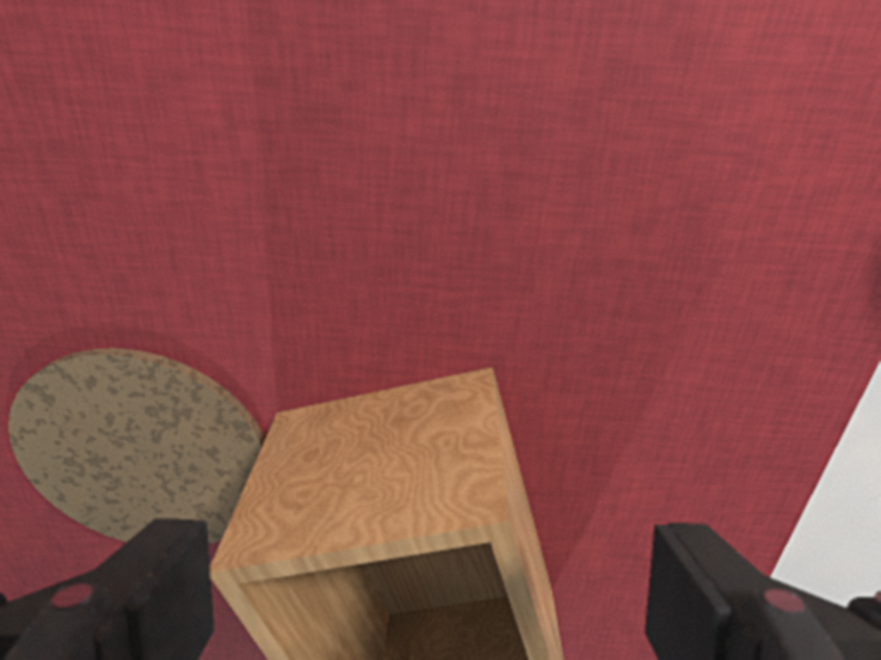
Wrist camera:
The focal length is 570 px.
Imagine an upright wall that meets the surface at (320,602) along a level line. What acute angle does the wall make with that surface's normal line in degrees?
90°
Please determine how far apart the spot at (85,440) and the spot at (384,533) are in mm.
128 mm
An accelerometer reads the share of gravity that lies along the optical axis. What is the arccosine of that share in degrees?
29°
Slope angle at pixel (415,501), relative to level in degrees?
90°
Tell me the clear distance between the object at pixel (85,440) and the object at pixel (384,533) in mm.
9 mm
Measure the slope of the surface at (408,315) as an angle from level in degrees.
0°
